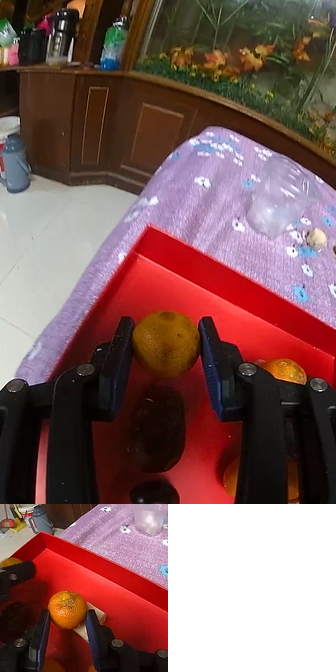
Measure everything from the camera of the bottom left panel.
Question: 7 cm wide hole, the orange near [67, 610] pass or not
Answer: yep

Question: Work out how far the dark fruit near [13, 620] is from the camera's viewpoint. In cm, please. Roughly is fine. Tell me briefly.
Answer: Depth: 15 cm.

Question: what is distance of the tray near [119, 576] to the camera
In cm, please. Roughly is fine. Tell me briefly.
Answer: Its depth is about 17 cm.

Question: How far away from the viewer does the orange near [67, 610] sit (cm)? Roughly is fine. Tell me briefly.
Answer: Close to 11 cm.

